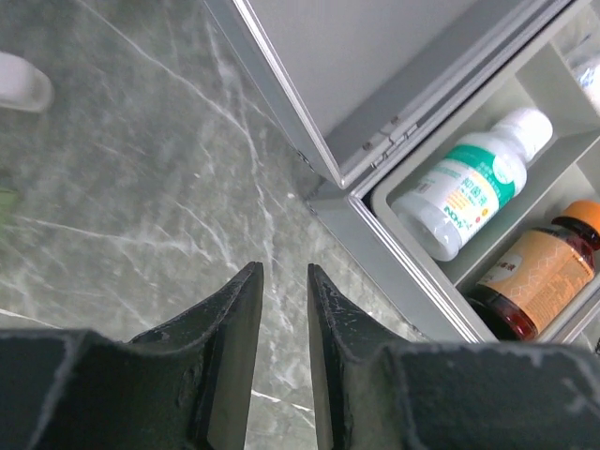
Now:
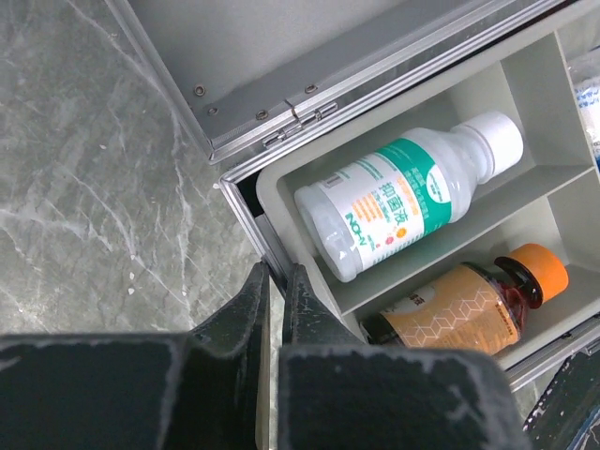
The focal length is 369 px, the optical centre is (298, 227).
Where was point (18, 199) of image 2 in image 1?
[134, 227]
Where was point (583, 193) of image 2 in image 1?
[599, 150]
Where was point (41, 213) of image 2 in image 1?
[153, 236]
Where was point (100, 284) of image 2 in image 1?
[204, 291]
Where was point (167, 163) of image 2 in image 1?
[249, 181]
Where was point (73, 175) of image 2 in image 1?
[176, 202]
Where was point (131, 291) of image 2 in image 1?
hidden
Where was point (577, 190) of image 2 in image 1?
[593, 149]
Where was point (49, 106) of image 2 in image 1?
[153, 148]
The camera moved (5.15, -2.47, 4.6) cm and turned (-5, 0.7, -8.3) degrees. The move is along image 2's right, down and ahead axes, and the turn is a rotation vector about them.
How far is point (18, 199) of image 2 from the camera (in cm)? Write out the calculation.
Match in image 1: (134, 227)
Lens distortion: small
With the camera's turn undone = (134, 227) rotated by (5, -0.7, 8.3) degrees = (132, 170)
Shift in x = 132 - 18 = 114 px
Pixels from centre = 132 - 298 = -166 px
Depth = (focal length * move right - pixels from centre * move ahead) / shift = (369 * 5.15 - (-166) * 4.6) / 114 = (1900.35 - (-763.6)) / 114 = 2663.95 / 114 = 23.4 cm
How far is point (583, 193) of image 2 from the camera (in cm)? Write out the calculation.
Match in image 1: (599, 150)
Lens distortion: small
With the camera's turn undone = (599, 150) rotated by (5, -0.7, 8.3) degrees = (607, 162)
Shift in y = 162 - 193 = -31 px
Pixels from centre = 162 - 227 = -65 px
Depth = (focal length * move down - pixels from centre * move ahead) / shift = (369 * (-2.47) - (-65) * 4.6) / (-31) = (-911.43 - (-299)) / (-31) = -612.43 / (-31) = 19.8 cm
